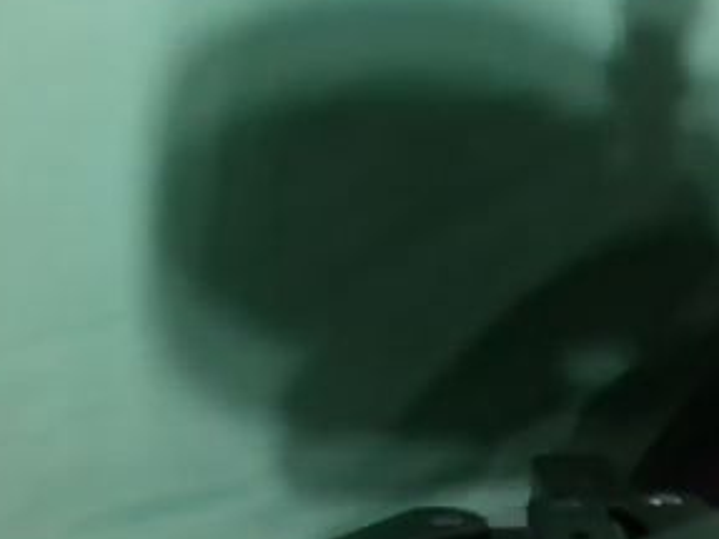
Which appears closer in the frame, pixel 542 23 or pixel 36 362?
pixel 542 23

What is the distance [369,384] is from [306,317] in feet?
0.122

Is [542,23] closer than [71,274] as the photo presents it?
Yes

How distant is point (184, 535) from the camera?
46.1 centimetres

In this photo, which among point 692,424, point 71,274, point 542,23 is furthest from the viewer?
point 71,274

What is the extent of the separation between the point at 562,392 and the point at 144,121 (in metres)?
0.190

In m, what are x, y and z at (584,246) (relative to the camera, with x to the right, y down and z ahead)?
(0.085, -0.008, 0.424)

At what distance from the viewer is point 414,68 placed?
400mm

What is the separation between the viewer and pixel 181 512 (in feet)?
1.502

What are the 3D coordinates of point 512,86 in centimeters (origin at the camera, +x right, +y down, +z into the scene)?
(5.5, -6.6, 40.2)

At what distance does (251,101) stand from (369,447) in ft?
0.476

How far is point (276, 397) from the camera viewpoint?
44.2 cm

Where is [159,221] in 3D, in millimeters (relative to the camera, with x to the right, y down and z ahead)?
(-74, -18, 418)

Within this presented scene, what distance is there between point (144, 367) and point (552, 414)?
16.0 centimetres

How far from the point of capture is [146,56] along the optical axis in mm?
396

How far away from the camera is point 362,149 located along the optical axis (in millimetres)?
409

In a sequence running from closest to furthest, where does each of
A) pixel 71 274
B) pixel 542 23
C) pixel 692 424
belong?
pixel 692 424, pixel 542 23, pixel 71 274

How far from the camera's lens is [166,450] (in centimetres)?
44.9

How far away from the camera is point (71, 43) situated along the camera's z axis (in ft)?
1.295

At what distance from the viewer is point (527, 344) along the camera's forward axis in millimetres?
437

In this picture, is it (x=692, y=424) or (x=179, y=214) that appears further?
(x=179, y=214)

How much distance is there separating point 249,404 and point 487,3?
0.177 meters

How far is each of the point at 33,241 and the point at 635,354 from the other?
232 mm
